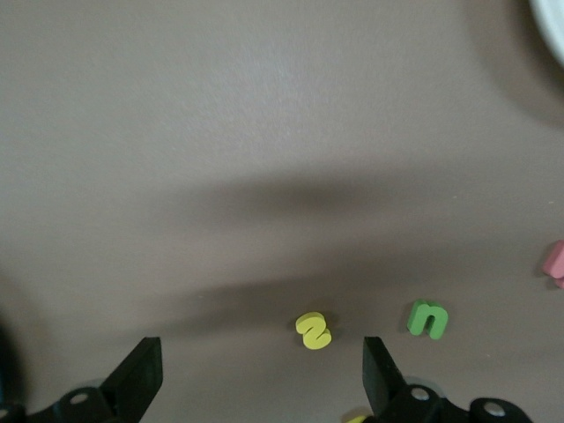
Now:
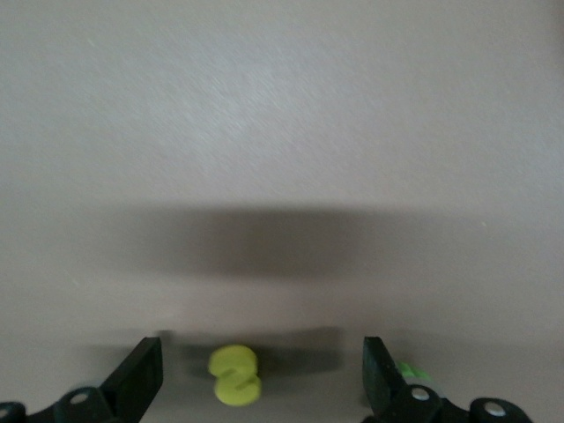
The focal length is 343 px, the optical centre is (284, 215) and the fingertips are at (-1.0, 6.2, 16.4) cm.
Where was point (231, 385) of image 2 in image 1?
[312, 337]
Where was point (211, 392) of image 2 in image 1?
[300, 343]
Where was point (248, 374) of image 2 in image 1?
[322, 329]
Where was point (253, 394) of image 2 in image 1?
[327, 340]
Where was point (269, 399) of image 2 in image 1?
[337, 340]
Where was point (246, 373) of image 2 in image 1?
[320, 328]
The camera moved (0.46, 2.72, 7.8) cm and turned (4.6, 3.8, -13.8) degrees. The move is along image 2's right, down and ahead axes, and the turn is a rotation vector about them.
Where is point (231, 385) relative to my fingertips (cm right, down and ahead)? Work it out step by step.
Same point in image 1: (312, 337)
Lens distortion: small
With the camera's turn undone = (312, 337) rotated by (-4.6, -3.8, 13.8) degrees = (256, 369)
Parallax in x = 256 - 231 = 25 px
Pixels from centre = 256 - 284 = -28 px
Depth = (focal length * move right - pixels from centre * move ahead) / parallax = (343 * 0.46 - (-28) * 7.8) / 25 = (157.78 - (-218.4)) / 25 = 376.18 / 25 = 15.0 cm
Right of the camera = (x - centre x) * depth / focal length = (231 - 284) * 15.0 / 343 = -2.3 cm
Down from the camera = (y - centre y) * depth / focal length = (385 - 215) * 15.0 / 343 = 7.4 cm
From the fingertips = (right, down, depth) - fingertips = (-2.3, 7.4, 15.0) - (-1.0, 6.2, 16.4) = (-1.3, 1.2, -1.4) cm
Between the fingers? maybe
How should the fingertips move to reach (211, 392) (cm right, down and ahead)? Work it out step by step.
Same point in image 1: (300, 343)
Lens distortion: small
With the camera's turn undone = (300, 343) rotated by (-4.6, -3.8, 13.8) degrees = (242, 373)
Parallax in x = 242 - 211 = 31 px
Pixels from centre = 242 - 284 = -42 px
Depth = (focal length * move right - pixels from centre * move ahead) / parallax = (343 * 0.46 - (-42) * 7.8) / 31 = (157.78 - (-327.6)) / 31 = 485.38 / 31 = 15.7 cm
Right of the camera = (x - centre x) * depth / focal length = (211 - 284) * 15.7 / 343 = -3.3 cm
Down from the camera = (y - centre y) * depth / focal length = (392 - 215) * 15.7 / 343 = 8.1 cm
From the fingertips = (right, down, depth) - fingertips = (-3.3, 8.1, 15.7) - (-1.0, 6.2, 16.4) = (-2.3, 1.9, -0.7) cm
Between the fingers? no
